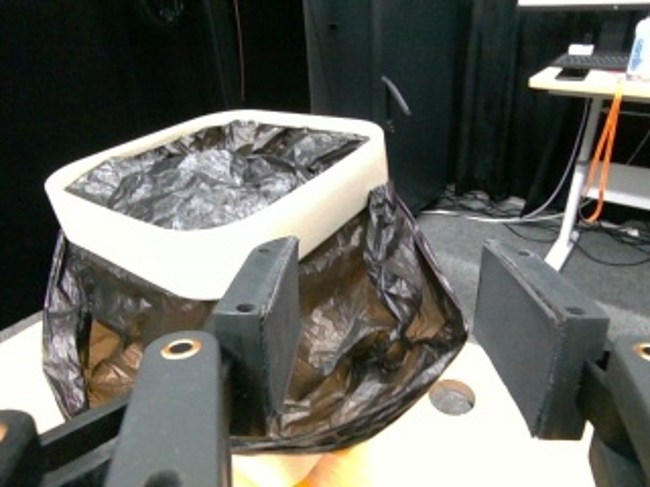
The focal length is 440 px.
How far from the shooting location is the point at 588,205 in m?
1.78

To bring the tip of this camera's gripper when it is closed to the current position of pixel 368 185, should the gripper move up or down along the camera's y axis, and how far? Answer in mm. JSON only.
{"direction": "up", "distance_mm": 41}

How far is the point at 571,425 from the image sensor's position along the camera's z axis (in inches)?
2.87

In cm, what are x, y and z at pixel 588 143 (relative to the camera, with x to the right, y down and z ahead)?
(94.3, -36.0, 151.8)

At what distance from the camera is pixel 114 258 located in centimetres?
24.7

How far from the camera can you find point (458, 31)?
180.5cm

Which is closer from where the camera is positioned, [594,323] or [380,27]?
[594,323]

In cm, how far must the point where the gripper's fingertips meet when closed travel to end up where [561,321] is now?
5.0

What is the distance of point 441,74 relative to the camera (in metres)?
1.81

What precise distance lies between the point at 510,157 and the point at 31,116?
6.051 ft

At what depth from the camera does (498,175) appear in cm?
208.6

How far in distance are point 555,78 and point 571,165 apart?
0.69m

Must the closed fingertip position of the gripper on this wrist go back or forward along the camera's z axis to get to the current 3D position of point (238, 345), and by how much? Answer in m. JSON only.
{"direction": "back", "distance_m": 0.039}

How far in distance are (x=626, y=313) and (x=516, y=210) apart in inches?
29.60

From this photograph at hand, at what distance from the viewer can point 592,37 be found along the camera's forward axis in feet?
5.08

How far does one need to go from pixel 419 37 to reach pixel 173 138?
1490 millimetres

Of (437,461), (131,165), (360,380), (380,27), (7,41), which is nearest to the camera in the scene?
(360,380)

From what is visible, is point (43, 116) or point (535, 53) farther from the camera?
point (535, 53)

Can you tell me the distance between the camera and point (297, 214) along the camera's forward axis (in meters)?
0.22

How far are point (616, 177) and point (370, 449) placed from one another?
5.169 feet

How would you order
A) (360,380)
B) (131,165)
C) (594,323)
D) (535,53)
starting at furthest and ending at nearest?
(535,53)
(131,165)
(360,380)
(594,323)

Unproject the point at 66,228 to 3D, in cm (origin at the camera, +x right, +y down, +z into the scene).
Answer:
(-15.4, -0.9, 27.2)

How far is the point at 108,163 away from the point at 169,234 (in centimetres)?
13.0

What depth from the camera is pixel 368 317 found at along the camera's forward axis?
0.23 meters

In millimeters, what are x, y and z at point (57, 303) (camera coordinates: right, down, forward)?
(-173, 39, 296)

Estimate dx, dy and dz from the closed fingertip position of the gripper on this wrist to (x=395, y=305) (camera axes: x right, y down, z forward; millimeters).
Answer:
(21, 26, 116)

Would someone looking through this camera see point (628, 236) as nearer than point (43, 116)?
No
